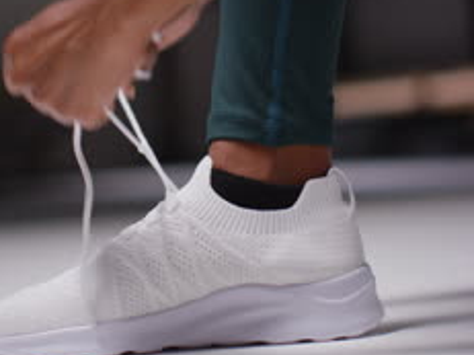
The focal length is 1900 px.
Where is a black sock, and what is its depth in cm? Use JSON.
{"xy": [253, 191], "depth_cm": 129.0}
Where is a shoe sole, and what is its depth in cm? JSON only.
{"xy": [218, 323], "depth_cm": 126.0}
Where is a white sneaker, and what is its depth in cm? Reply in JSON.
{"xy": [198, 273], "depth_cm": 125.7}
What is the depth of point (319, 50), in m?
1.303
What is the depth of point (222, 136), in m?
1.299
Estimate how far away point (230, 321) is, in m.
1.262
